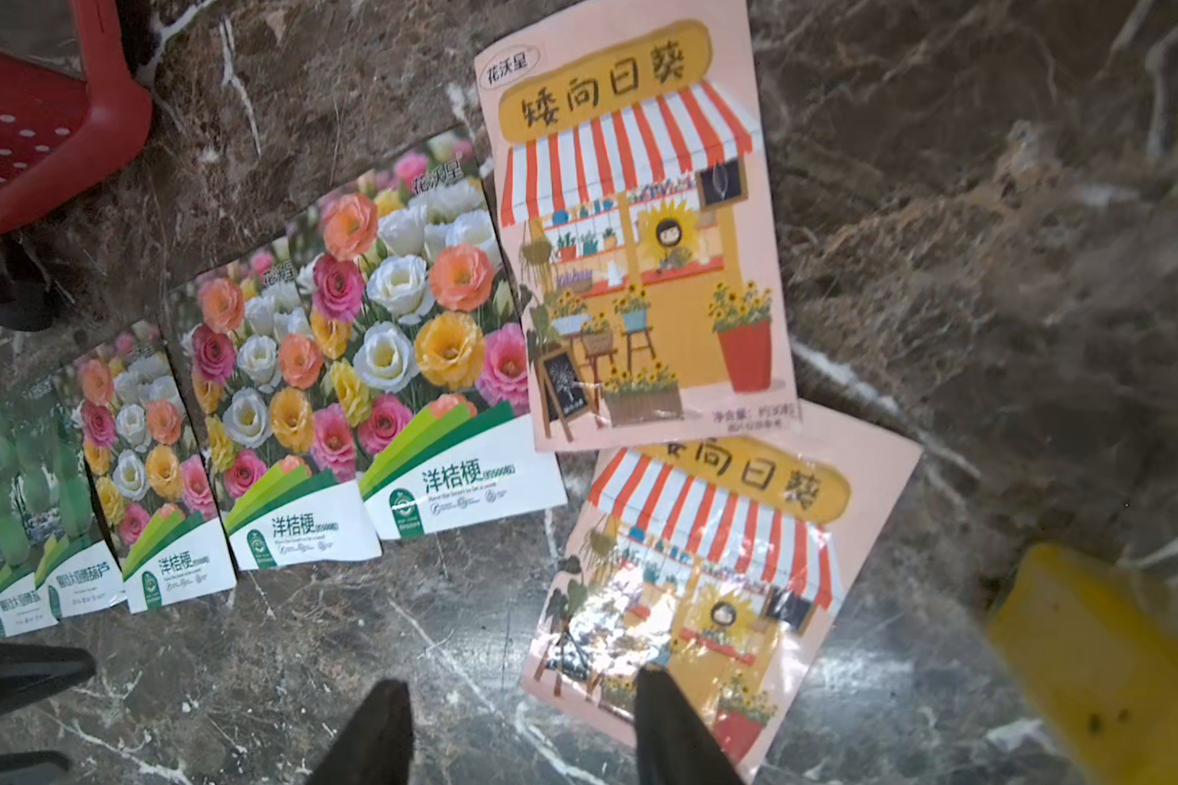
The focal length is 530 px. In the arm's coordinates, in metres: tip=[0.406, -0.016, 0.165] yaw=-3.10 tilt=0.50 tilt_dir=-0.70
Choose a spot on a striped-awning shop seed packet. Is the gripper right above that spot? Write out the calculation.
Striped-awning shop seed packet: at (723, 537)
Where the gripper would land: (653, 478)
Error right in the picture ≈ 0.030 m
Error up in the picture ≈ -0.020 m
Picture right, in the arm's axes = (cos(yaw), sin(yaw)) = (cos(-3.10), sin(-3.10)) = (-0.999, -0.042)
Picture up, in the arm's axes = (-sin(yaw), cos(yaw)) = (0.042, -0.999)
Move = error right · picture right + error up · picture up = 0.030 · (-0.999, -0.042) + (-0.020) · (0.042, -0.999) = (-0.031, 0.019) m
Target = tip + move = (0.406, -0.016) + (-0.031, 0.019) = (0.375, 0.003) m
Distance to move = √((-0.031)² + 0.019²) = 0.036 m
Lined up (within 0.02 m)? 0.036 ≥ 0.02, so no
